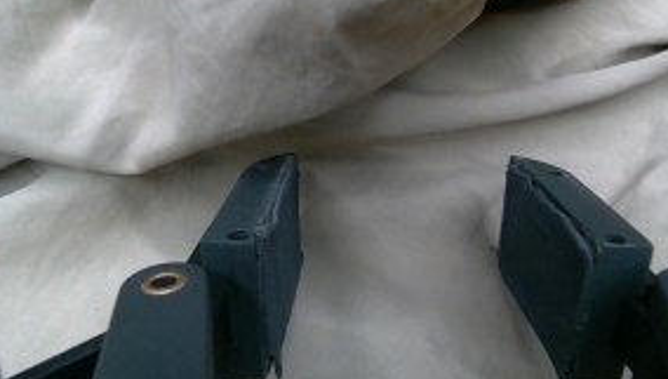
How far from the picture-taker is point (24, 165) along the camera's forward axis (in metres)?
0.112

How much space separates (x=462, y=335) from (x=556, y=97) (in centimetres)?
5.8

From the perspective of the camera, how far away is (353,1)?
0.078 meters

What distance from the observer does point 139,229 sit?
10.4 cm

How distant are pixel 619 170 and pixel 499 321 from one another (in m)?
0.042

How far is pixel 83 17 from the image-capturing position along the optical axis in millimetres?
113

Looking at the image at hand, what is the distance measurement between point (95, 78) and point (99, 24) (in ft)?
0.046

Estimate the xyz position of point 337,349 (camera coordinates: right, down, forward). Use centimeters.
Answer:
(0.1, 2.8, 9.1)

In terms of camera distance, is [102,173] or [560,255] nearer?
[560,255]

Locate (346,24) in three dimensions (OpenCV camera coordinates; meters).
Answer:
(0.002, -0.026, 0.081)

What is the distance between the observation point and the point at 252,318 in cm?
7.3

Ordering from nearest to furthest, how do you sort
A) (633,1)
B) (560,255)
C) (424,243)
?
(560,255)
(424,243)
(633,1)

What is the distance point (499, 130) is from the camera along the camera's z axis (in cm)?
11.2

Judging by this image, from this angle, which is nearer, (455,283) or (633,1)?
(455,283)

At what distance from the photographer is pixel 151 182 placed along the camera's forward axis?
0.108 meters

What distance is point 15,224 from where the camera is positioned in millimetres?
102

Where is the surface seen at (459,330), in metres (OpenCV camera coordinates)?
(0.023, 0.025, 0.091)

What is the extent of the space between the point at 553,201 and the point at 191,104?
0.064 metres

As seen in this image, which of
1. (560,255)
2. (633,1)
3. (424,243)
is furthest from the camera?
(633,1)

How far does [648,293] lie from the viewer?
0.067 meters
